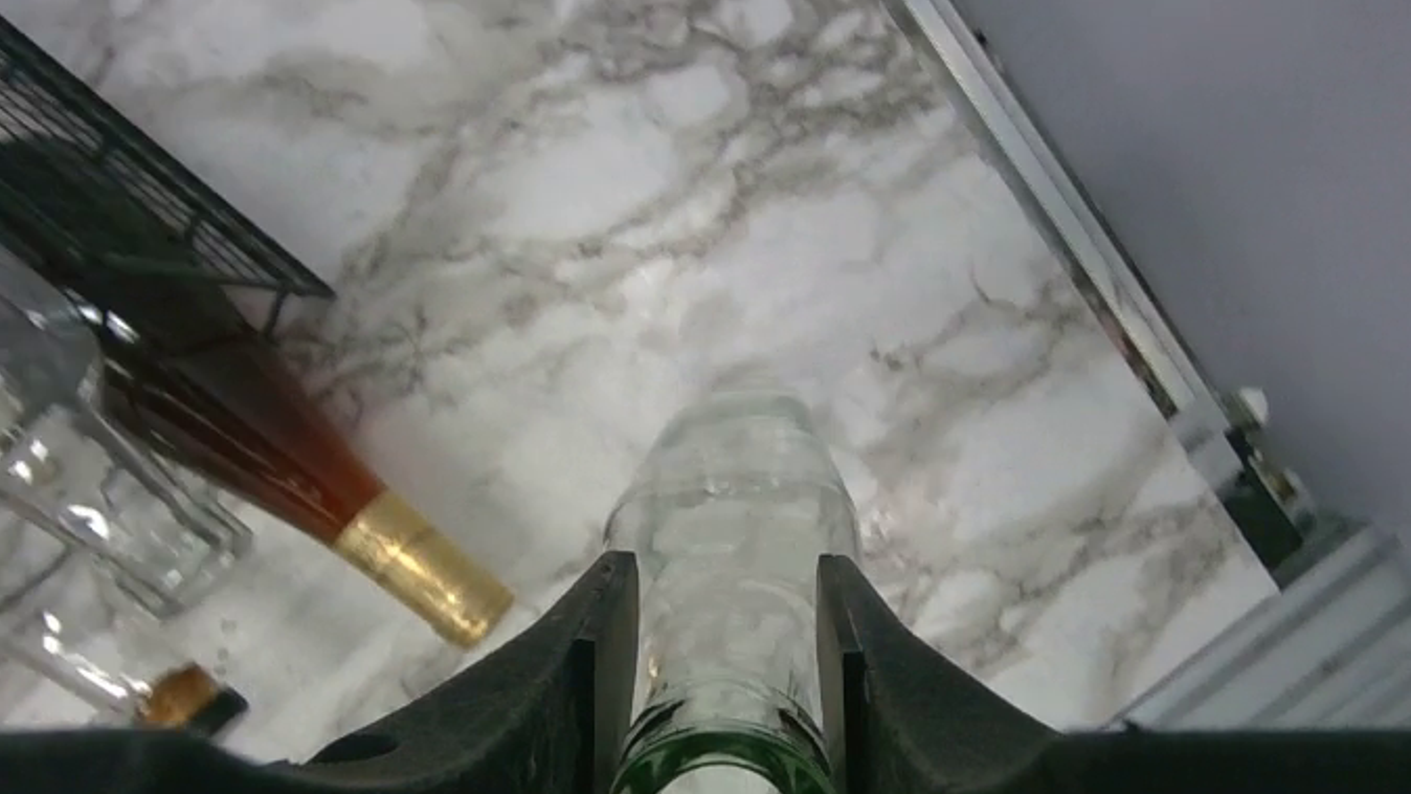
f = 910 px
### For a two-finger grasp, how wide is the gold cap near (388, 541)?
Just about 3 centimeters.

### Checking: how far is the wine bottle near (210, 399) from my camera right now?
30 centimeters.

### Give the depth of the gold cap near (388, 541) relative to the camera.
About 32 centimeters.

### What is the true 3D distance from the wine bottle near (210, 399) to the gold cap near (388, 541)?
Best guess: 8 centimeters.

